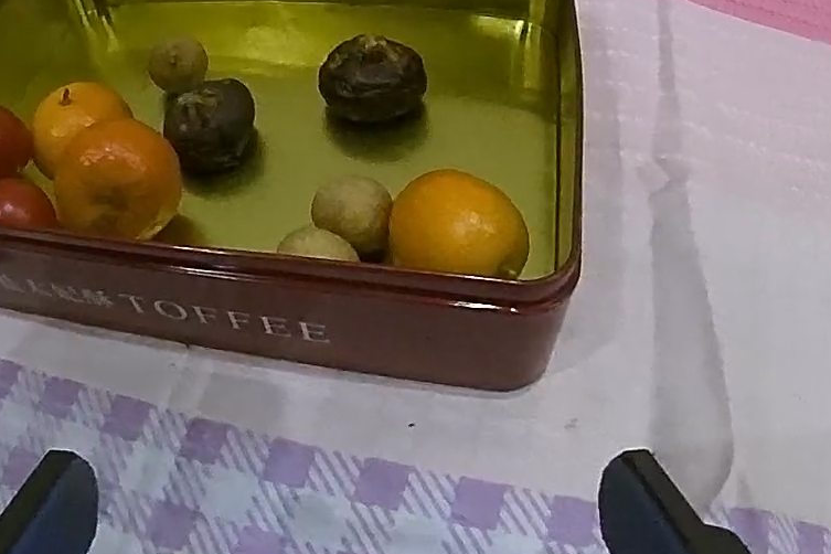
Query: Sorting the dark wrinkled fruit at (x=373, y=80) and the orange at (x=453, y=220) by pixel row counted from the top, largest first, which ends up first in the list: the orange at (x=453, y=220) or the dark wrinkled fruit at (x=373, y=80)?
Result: the orange
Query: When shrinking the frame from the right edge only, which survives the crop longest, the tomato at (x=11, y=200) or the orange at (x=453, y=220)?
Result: the tomato
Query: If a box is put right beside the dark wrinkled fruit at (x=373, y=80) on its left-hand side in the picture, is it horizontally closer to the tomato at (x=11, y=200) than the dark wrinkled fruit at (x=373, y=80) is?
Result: yes
